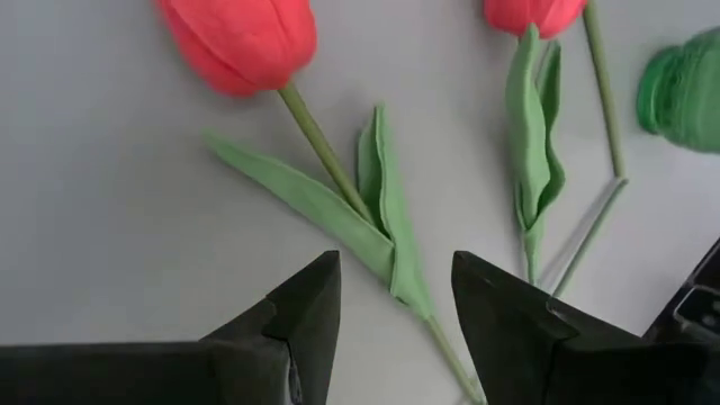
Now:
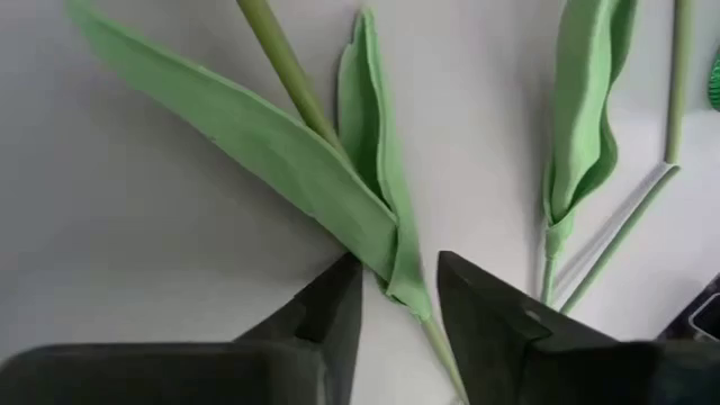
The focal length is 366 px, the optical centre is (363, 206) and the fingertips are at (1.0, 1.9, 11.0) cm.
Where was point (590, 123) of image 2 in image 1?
[538, 155]
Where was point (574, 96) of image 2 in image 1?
[521, 137]
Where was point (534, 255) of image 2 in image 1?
[518, 258]
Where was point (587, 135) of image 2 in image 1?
[538, 163]
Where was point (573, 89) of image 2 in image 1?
[520, 133]
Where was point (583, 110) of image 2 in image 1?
[530, 147]
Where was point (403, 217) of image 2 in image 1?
[399, 242]
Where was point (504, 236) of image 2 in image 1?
[490, 243]
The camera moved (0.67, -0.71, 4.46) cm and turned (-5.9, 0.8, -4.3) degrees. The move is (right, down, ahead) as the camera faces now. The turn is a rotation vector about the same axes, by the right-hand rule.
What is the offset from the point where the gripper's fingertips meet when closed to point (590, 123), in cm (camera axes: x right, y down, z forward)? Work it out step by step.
Same point in image 1: (538, 155)
Lens distortion: small
Corrected for the turn = (538, 155) rotated by (5.9, -0.8, 4.3) degrees = (540, 130)
Disparity in x = 540 − 590 = -50 px
Pixels from centre = 540 − 363 = 177 px
Depth = (focal length × move right − pixels from centre × move ahead) ÷ disparity = (366 × 0.67 − 177 × 4.46) ÷ (-50) = (245.22 − 789.42) ÷ (-50) = -544.2 ÷ (-50) = 10.9 cm
Right of the camera = (x − centre x) × depth ÷ focal length = (590 − 363) × 10.9 ÷ 366 = 6.8 cm
Down from the camera = (y − centre y) × depth ÷ focal length = (123 − 206) × 10.9 ÷ 366 = -2.5 cm
Offset = (right, down, depth) − fingertips = (6.8, -2.5, 10.9) − (1.0, 1.9, 11.0) = (5.8, -4.4, -0.1) cm
Between the fingers? no
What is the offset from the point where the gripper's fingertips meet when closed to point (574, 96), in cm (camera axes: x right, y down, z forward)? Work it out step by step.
Same point in image 1: (521, 137)
Lens distortion: small
Corrected for the turn = (521, 137) rotated by (5.9, -0.8, 4.3) degrees = (525, 110)
Disparity in x = 525 − 574 = -49 px
Pixels from centre = 525 − 363 = 162 px
Depth = (focal length × move right − pixels from centre × move ahead) ÷ disparity = (366 × 0.67 − 162 × 4.46) ÷ (-49) = (245.22 − 722.52) ÷ (-49) = -477.3 ÷ (-49) = 9.7 cm
Right of the camera = (x − centre x) × depth ÷ focal length = (574 − 363) × 9.7 ÷ 366 = 5.6 cm
Down from the camera = (y − centre y) × depth ÷ focal length = (96 − 206) × 9.7 ÷ 366 = -2.9 cm
Offset = (right, down, depth) − fingertips = (5.6, -2.9, 9.7) − (1.0, 1.9, 11.0) = (4.6, -4.8, -1.3) cm
Between the fingers? no
